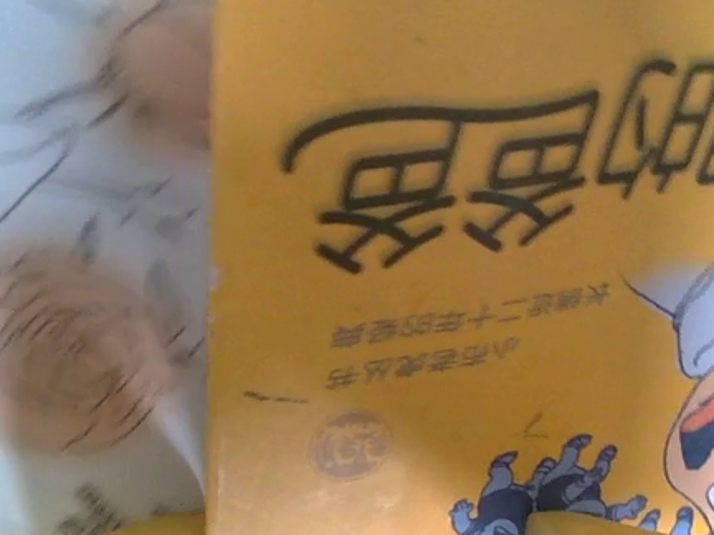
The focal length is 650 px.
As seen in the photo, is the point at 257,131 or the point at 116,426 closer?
the point at 257,131

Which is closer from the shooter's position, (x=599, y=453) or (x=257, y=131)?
(x=257, y=131)

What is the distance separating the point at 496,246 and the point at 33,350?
0.188 feet

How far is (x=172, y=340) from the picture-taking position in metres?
0.083

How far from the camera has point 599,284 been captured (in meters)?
0.078

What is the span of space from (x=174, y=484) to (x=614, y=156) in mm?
71

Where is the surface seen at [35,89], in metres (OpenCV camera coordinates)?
(-0.035, -0.019, 0.071)

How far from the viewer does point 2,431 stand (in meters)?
0.081

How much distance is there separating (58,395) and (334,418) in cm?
3.6

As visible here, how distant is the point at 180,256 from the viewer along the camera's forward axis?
0.262ft

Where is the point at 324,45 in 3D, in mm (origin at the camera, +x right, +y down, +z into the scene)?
(-3, -21, 62)

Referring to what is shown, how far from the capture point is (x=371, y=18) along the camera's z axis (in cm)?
6.2

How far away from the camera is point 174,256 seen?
0.080 meters

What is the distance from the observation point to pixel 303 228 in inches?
2.60

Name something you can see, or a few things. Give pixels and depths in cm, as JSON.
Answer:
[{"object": "yellow book", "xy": [498, 202], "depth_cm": 7.1}]

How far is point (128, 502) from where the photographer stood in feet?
0.289
